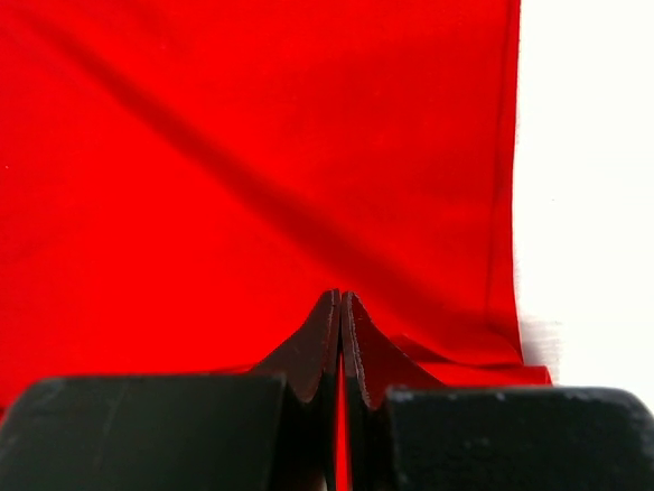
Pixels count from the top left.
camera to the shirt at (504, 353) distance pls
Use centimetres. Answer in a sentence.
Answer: The shirt at (504, 353) appears at a camera distance of 20.9 centimetres.
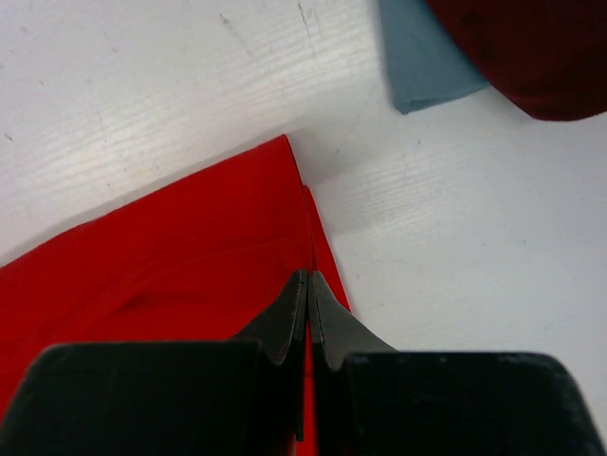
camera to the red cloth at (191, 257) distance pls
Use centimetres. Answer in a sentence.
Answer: The red cloth at (191, 257) appears at a camera distance of 24.6 centimetres.
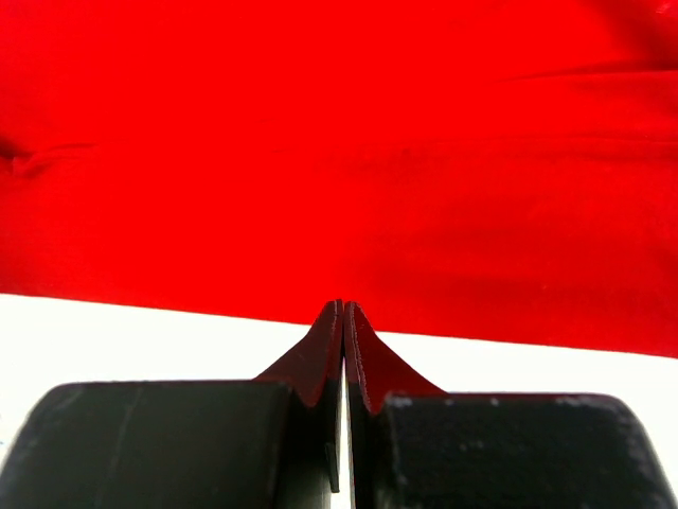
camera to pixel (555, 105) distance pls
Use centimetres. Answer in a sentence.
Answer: Pixel (555, 105) appears at a camera distance of 17.0 centimetres.
